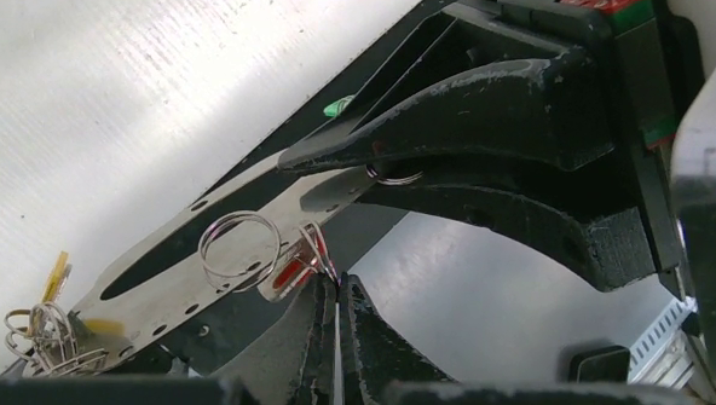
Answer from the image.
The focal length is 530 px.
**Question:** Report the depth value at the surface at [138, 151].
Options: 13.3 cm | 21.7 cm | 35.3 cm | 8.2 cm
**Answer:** 35.3 cm

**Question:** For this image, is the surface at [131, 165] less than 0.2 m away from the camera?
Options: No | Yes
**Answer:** No

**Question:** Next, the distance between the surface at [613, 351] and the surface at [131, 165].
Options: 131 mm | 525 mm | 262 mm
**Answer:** 525 mm

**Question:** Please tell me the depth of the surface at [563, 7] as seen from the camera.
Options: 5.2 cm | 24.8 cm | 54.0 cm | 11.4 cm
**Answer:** 11.4 cm

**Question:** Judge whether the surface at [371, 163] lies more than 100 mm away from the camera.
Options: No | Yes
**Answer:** Yes

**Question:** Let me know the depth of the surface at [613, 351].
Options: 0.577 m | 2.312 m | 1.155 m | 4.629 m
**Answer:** 0.577 m

